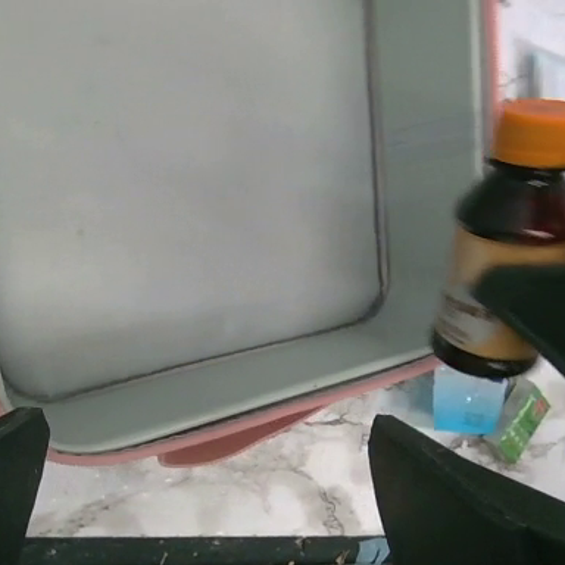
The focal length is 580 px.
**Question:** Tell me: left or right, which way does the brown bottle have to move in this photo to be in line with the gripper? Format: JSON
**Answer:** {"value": "left"}

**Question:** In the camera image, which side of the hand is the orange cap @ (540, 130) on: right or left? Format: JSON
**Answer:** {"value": "right"}

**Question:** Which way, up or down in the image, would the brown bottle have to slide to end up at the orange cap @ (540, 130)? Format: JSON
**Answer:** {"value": "up"}

